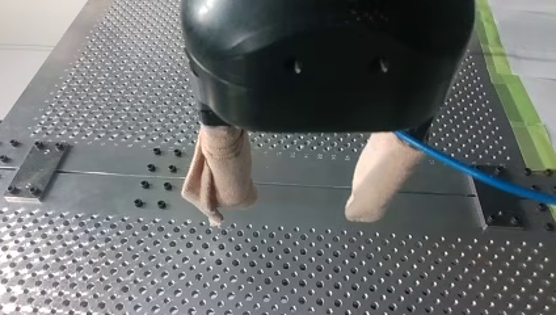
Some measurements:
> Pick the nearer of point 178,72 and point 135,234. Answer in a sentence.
In the depth comparison of point 178,72 and point 135,234, the closer one is point 135,234.
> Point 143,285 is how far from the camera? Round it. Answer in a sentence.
The z-distance from the camera to point 143,285 is 46 cm.
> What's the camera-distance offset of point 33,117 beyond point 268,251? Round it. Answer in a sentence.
Point 33,117 is farther from the camera than point 268,251 by 14 cm.
